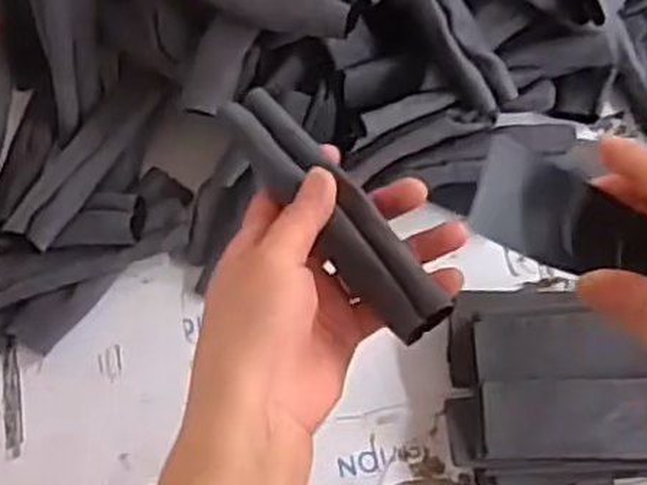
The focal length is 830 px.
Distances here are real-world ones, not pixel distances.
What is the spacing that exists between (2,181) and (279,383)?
304 millimetres

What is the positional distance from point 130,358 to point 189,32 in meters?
0.219

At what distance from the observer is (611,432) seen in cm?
48.7

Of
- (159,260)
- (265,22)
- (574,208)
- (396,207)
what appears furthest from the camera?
(159,260)

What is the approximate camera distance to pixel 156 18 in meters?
0.547

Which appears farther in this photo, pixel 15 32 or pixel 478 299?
pixel 15 32

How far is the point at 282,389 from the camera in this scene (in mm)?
344

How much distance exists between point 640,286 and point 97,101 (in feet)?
1.333

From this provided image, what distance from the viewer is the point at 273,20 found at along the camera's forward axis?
0.511 meters

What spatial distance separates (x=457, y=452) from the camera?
0.496 metres

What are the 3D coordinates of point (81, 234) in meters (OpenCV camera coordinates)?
(-0.159, -0.005, 0.544)

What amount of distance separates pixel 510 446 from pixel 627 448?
0.215 ft

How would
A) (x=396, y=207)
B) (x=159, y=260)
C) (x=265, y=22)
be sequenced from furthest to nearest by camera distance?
(x=159, y=260), (x=265, y=22), (x=396, y=207)

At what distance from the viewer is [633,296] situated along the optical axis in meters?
0.320

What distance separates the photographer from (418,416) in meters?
0.529

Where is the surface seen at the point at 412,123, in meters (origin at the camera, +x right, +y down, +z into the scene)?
(0.056, -0.076, 0.530)

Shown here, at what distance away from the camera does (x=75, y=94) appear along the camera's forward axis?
57.9 cm

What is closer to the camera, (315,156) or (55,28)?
(315,156)

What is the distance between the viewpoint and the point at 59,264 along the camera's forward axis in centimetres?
54.1

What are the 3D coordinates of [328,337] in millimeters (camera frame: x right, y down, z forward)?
(2, 44, 385)

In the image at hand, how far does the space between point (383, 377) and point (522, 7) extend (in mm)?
259

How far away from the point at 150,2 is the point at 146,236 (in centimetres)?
15.6

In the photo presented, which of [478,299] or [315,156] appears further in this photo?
[478,299]
